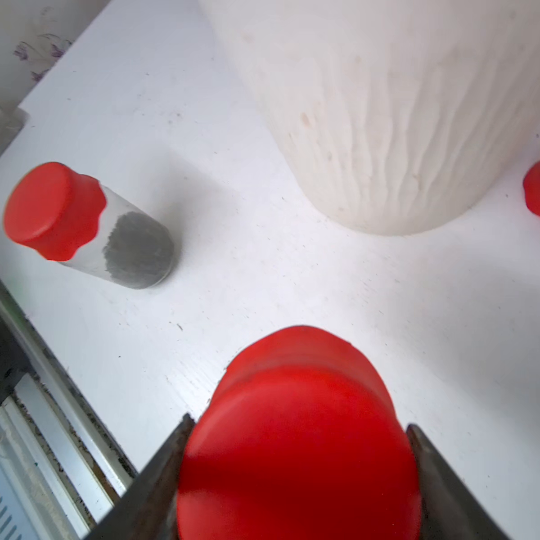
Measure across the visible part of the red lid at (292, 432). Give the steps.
Real span: about 5.4 cm
Endpoints: (192, 432), (404, 432)
Span in pixels = 404 - 192 = 212 px
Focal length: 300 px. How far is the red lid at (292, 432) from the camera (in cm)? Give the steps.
Depth = focal length * real span / span in pixels = 300 * 5.4 / 212 = 7.6 cm
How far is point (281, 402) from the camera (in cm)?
7.5
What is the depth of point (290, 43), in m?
0.126
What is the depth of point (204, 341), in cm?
30.9
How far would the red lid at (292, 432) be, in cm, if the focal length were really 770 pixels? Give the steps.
Depth = focal length * real span / span in pixels = 770 * 5.4 / 212 = 19.6 cm
